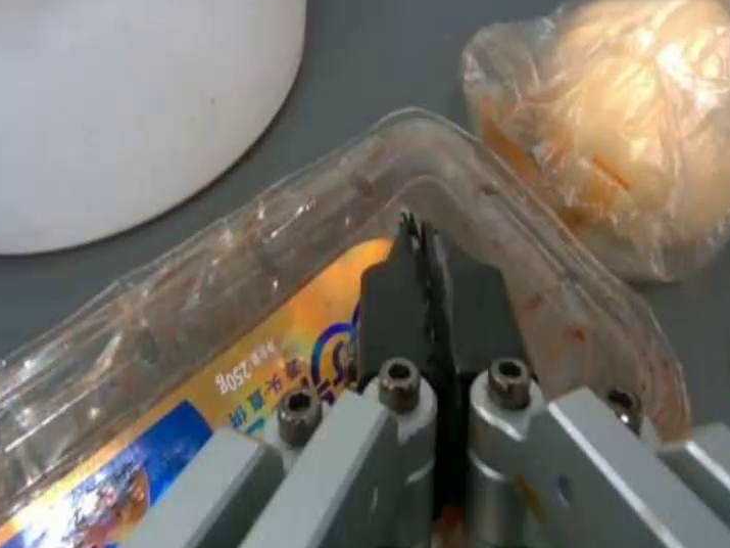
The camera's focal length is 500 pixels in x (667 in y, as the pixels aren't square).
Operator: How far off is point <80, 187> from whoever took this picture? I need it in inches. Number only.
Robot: 6
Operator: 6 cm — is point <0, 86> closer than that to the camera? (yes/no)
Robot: No.
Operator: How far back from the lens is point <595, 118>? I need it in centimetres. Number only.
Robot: 15
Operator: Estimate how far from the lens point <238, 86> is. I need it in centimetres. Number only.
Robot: 18
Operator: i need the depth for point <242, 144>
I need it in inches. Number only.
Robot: 8
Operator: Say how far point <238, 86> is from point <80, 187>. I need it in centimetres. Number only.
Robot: 6
